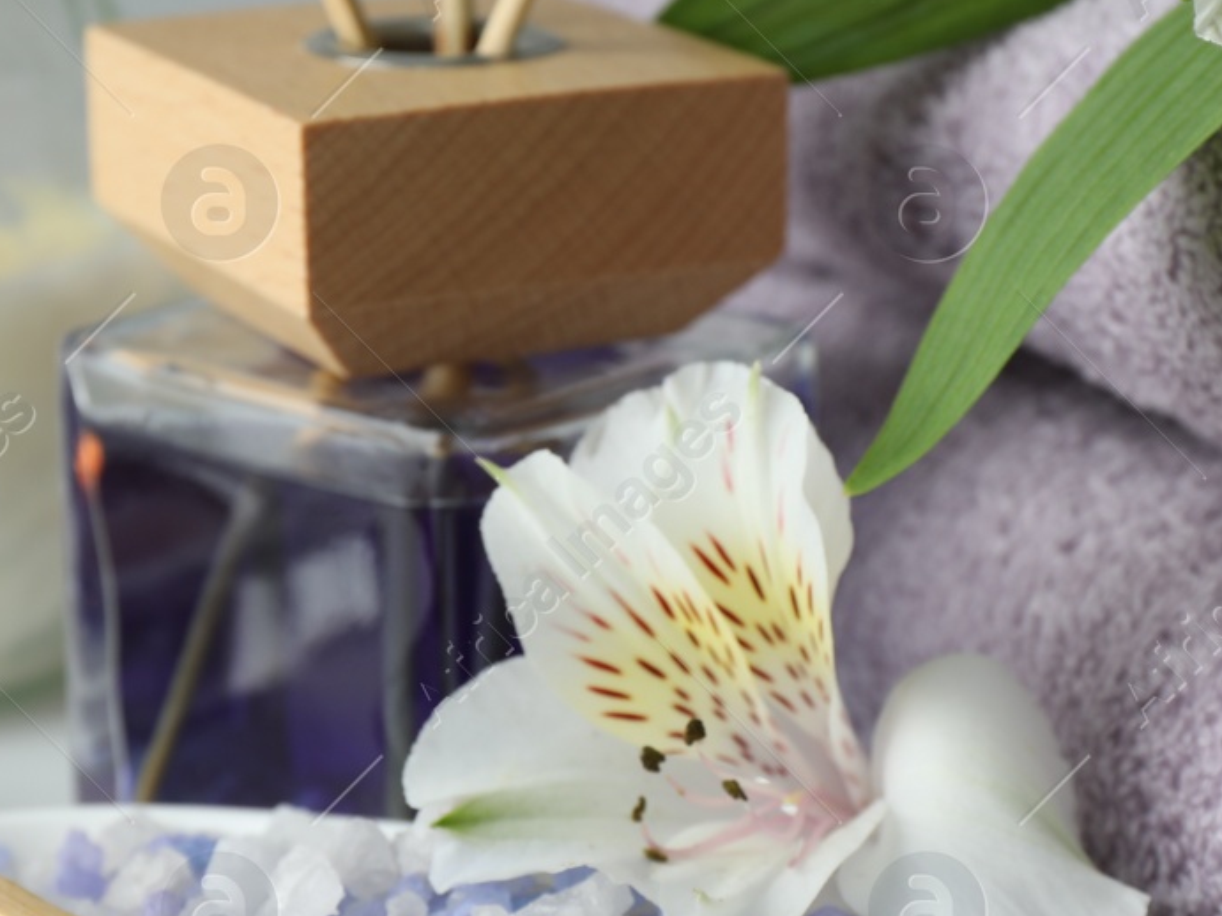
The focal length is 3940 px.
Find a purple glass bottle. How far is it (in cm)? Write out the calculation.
Position in the image: (305, 549)
Edges: (73, 690), (740, 317)
Span in pixels = √((740 − 73)² + (690 − 317)²) = 764 px
Actual span ≈ 7.7 cm
Distance from the camera = focal length × actual span ÷ span in pixels = 3940 × 7.7 ÷ 764 = 39.7 cm
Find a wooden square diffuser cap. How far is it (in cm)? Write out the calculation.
Position in the image: (442, 179)
Edges: (98, 161), (782, 195)
Span in pixels = √((782 − 98)² + (195 − 161)²) = 685 px
Actual span ≈ 6.7 cm
Distance from the camera = focal length × actual span ÷ span in pixels = 3940 × 6.7 ÷ 685 = 38.5 cm
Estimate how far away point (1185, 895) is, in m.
0.359
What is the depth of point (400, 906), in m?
0.356
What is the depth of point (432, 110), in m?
0.373
